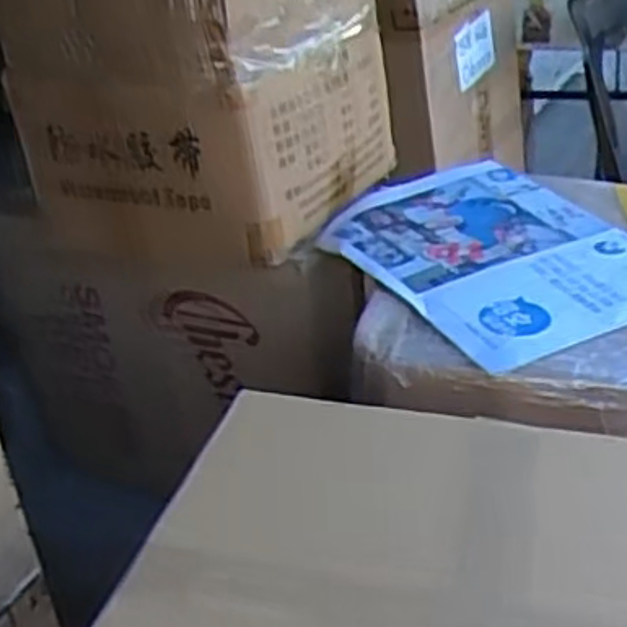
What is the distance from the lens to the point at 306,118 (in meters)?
1.06

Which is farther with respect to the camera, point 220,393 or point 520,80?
point 520,80

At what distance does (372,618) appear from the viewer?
1.865 ft

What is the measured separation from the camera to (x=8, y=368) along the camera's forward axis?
140.4cm

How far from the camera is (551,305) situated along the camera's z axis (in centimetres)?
91.3

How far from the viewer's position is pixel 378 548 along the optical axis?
0.61 metres

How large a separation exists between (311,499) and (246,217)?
46.7 centimetres

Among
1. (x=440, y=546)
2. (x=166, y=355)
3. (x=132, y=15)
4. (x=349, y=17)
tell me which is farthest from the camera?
(x=166, y=355)

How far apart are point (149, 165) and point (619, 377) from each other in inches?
21.25

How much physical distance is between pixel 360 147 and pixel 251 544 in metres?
0.66

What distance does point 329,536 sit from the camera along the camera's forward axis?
622 mm

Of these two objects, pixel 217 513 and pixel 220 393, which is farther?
pixel 220 393

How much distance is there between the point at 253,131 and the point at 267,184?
6.0 centimetres

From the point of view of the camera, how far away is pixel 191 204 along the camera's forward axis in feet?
3.45

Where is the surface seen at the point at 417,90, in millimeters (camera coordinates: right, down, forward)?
(162, -346, 1512)

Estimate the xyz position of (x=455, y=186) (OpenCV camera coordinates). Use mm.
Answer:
(166, -148, 1133)

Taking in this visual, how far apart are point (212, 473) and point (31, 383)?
789mm

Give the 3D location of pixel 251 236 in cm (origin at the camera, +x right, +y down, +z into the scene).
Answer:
(-6.7, -8.3, 106.2)

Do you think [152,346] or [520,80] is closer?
[152,346]

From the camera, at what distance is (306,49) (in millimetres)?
1050

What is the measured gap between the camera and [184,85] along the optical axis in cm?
99.9

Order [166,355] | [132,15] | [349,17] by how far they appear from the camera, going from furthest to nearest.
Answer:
[166,355] > [349,17] > [132,15]

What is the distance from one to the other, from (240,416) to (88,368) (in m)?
0.65
